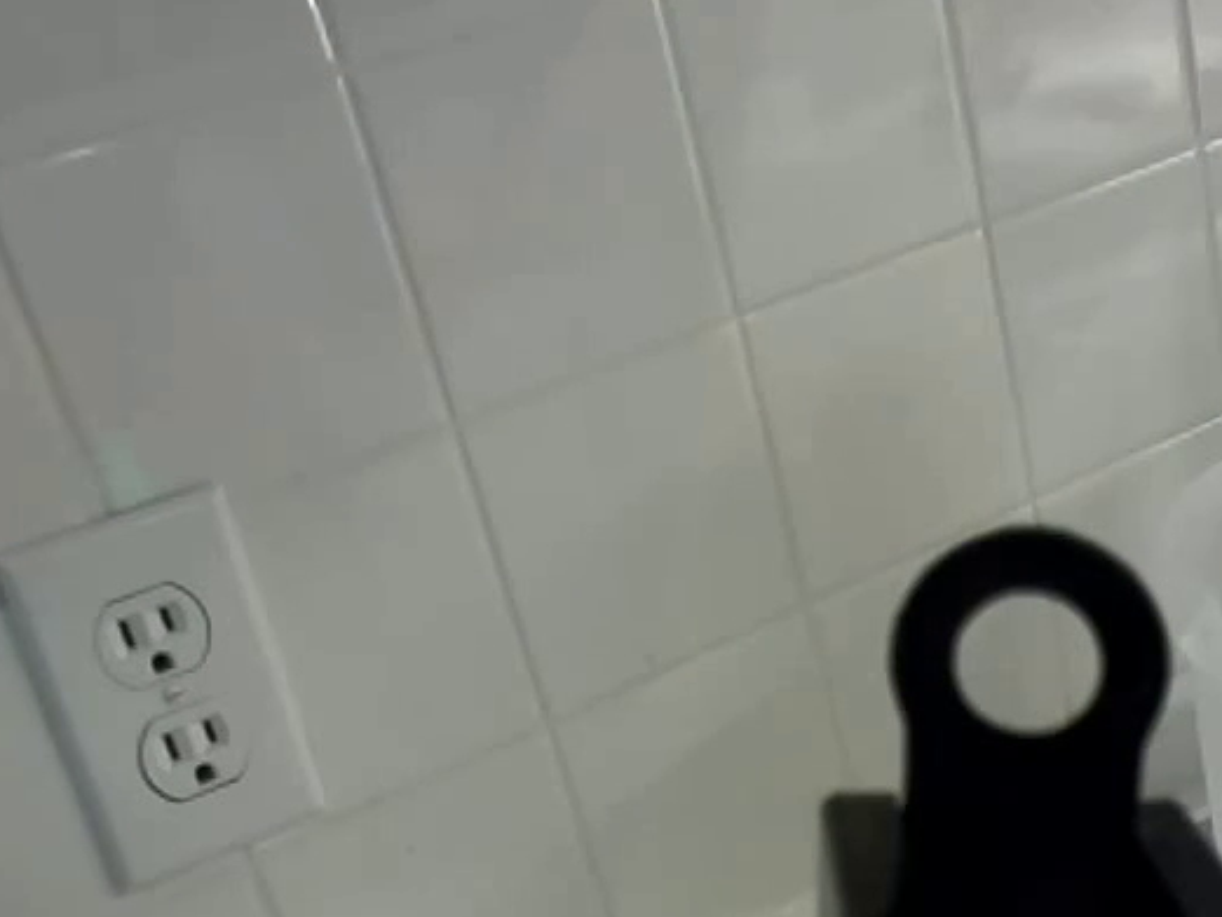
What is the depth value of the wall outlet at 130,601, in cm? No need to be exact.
roughly 52 cm
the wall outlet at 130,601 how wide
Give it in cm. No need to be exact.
roughly 7 cm
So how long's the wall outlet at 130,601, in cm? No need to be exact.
roughly 11 cm
